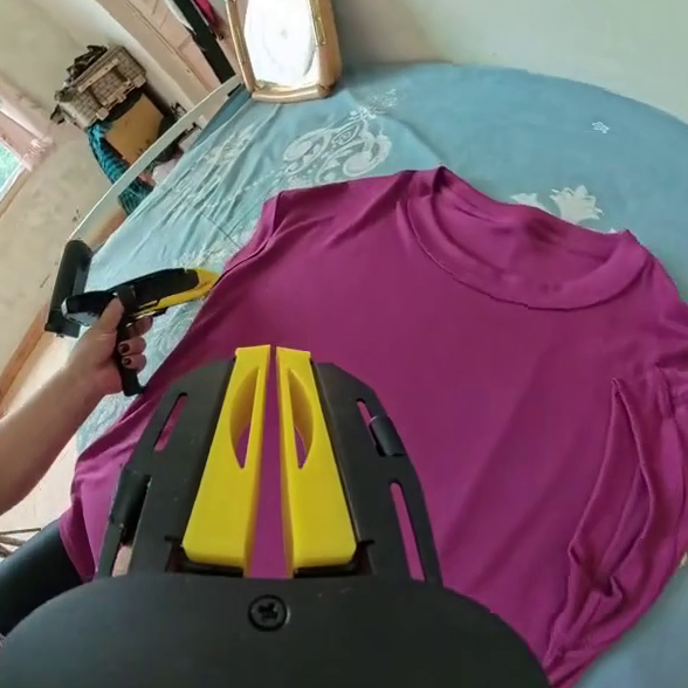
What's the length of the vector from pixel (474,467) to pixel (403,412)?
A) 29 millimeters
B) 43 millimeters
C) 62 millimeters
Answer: C
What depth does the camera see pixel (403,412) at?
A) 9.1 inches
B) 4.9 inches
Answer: A
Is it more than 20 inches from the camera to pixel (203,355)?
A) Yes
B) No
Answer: B
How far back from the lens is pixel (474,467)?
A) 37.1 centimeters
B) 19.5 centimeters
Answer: B
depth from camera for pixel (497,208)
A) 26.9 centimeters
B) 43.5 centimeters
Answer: A
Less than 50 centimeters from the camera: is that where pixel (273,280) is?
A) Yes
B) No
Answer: A
